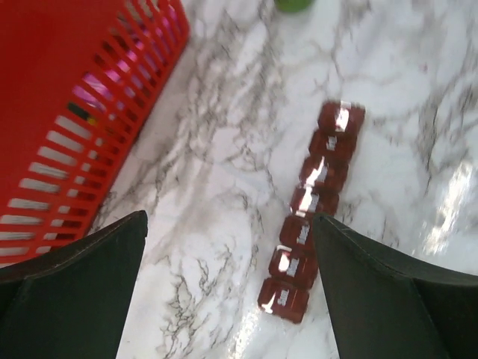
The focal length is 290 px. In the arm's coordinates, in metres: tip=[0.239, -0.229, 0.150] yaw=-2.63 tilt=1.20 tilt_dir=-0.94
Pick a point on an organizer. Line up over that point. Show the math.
Organizer: pixel (88, 65)
Going straight down, the gripper lands at: (276, 245)
Error right in the picture: about -0.137 m
Error up in the picture: about 0.146 m
Picture right, in the arm's axes = (cos(yaw), sin(yaw)) = (cos(-2.63), sin(-2.63)) = (-0.872, -0.490)
Picture up, in the arm's axes = (-sin(yaw), cos(yaw)) = (0.490, -0.872)
Move = error right * picture right + error up * picture up = -0.137 * (-0.872, -0.490) + 0.146 * (0.490, -0.872) = (0.191, -0.060) m
Goal = tip + move = (0.239, -0.229) + (0.191, -0.060) = (0.430, -0.289) m
Distance to move = sqrt(0.191^2 + (-0.060)^2) = 0.200 m
Lined up to begin with (within 0.02 m)? 0.200 >= 0.02, so no
